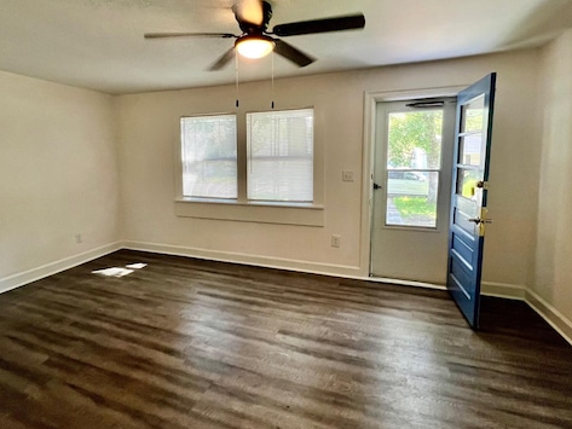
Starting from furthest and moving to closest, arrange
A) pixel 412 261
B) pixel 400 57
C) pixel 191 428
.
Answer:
1. pixel 412 261
2. pixel 400 57
3. pixel 191 428

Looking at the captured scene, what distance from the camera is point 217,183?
14.0 ft

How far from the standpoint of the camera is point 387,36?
8.14 ft

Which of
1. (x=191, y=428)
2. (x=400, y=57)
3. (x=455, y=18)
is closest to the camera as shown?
(x=191, y=428)

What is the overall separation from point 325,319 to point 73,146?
12.3ft

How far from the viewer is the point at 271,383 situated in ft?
6.80

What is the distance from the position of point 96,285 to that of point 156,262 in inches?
34.3

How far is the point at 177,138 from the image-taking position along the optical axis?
14.1 feet

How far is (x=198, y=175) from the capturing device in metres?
4.35

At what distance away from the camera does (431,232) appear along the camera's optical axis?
11.9 feet

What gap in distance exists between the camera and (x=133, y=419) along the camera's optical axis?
1754 mm

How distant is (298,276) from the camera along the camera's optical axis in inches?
152

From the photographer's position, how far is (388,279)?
148 inches

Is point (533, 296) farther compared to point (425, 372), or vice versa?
point (533, 296)

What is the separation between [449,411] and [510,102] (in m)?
2.73

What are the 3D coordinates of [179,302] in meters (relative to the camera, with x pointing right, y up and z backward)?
(-1.07, -0.86, -3.11)

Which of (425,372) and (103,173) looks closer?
(425,372)

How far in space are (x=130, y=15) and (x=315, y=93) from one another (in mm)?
2174

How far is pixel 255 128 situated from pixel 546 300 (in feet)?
10.9

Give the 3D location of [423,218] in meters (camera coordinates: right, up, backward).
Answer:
(1.48, -0.02, -3.62)

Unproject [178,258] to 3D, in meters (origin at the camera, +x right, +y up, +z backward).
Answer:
(-1.56, -0.60, -4.45)

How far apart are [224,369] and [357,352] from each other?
3.14 ft

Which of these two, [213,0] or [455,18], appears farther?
[455,18]
